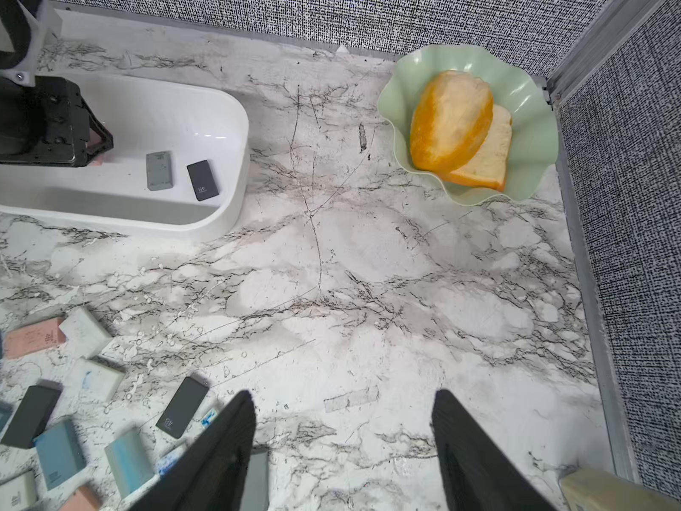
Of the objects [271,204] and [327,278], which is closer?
[327,278]

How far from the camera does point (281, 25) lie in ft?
1.386

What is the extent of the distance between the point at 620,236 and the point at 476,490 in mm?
461

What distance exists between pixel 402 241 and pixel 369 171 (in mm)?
102

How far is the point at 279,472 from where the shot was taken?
28.0 cm

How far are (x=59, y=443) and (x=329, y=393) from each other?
24.4 cm

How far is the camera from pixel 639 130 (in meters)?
0.358

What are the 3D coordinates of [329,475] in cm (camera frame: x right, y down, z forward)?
(-1.0, 19.8, 28.2)

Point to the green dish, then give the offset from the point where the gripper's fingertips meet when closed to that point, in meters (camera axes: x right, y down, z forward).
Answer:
(527,88), offset (0.251, -0.258, 0.278)

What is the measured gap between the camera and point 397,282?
13.62 inches

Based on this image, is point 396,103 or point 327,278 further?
point 396,103

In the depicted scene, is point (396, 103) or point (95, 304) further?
point (396, 103)

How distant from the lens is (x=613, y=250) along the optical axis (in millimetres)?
377

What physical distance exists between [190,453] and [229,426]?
1.1 centimetres

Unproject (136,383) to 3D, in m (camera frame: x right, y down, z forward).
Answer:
(-0.203, 0.119, 0.294)

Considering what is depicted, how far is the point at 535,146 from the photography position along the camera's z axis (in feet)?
1.175

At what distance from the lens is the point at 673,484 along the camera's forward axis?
12.09 inches

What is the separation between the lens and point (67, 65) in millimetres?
407
